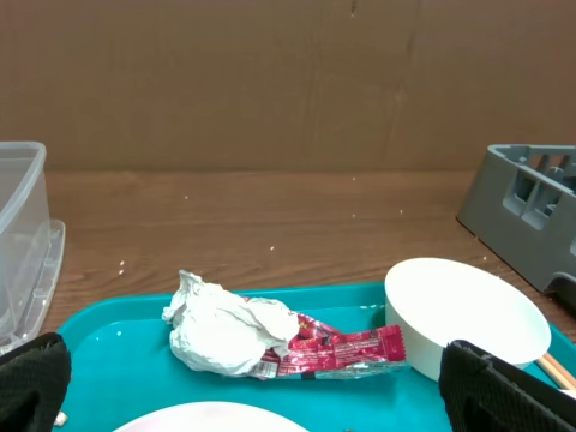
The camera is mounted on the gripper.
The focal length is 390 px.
(1) For the spot at pixel x=557, y=129 and the spot at pixel x=180, y=307, how much farther from the camera is the first?
Solution: 17.3 inches
(2) What depth does the camera see the spot at pixel x=294, y=185 at?
Solution: 23.4 inches
(3) What's the range from the camera to the spot at pixel x=135, y=189?
Solution: 20.8 inches
